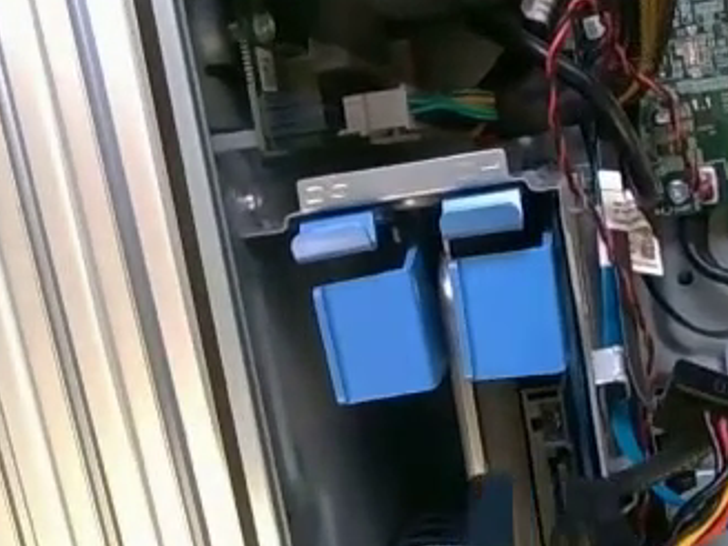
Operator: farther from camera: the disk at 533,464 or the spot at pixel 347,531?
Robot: spot at pixel 347,531
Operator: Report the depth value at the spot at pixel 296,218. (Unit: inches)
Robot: 7.4
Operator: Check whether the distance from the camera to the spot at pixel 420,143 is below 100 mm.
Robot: no
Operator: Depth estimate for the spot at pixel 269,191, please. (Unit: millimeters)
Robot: 193
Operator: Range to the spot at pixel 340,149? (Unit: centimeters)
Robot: 22.1
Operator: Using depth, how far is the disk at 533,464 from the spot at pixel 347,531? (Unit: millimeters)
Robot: 69
